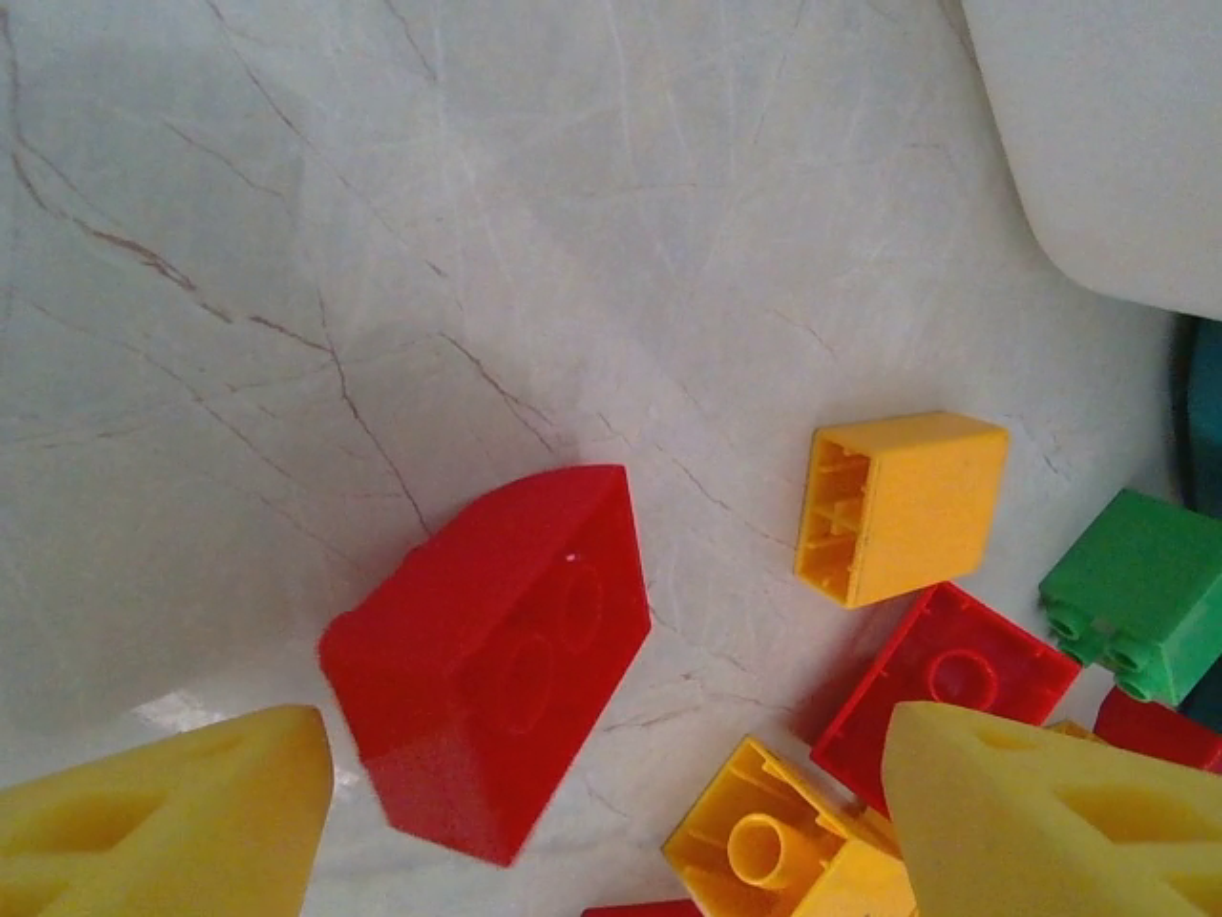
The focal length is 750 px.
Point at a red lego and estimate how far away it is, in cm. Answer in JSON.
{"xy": [472, 673], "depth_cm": 8.1}
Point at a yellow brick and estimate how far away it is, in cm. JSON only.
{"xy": [902, 488], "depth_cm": 13.5}
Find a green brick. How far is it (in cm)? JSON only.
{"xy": [1131, 600], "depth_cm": 18.6}
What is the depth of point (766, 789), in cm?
15.8
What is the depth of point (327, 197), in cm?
9.0
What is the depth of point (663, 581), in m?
0.14
